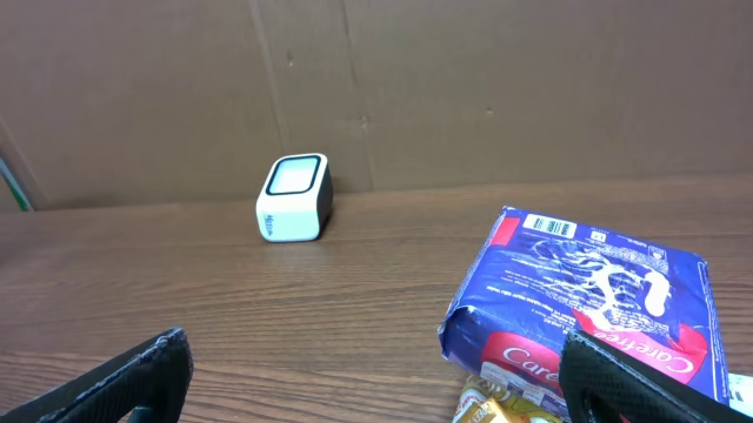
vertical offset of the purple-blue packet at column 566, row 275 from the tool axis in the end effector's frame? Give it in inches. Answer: down 2.3
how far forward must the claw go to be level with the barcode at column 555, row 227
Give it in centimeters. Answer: 16.4
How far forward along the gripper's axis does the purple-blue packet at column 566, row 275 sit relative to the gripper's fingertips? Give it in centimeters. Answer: 11.7
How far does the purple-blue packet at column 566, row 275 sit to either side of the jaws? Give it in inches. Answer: right 4.5
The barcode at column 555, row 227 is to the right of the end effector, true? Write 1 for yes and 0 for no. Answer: 1
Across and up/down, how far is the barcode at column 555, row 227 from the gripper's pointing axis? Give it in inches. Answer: right 5.0 and down 1.9
